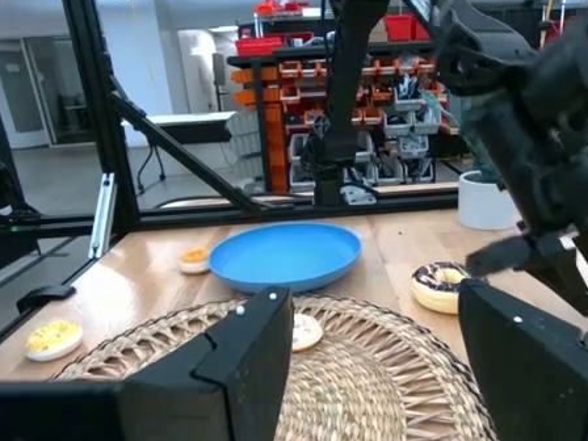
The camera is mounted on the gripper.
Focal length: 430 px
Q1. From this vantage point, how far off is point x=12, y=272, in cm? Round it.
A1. Roughly 301 centimeters.

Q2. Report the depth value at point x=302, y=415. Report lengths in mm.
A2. Roughly 309 millimeters.

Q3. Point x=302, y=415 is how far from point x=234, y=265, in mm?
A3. Roughly 279 millimeters.

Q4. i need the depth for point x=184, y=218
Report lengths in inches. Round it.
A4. Roughly 31 inches.

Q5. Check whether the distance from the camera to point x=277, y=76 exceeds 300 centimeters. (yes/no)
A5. No.

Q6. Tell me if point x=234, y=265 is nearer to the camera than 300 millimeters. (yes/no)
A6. No.

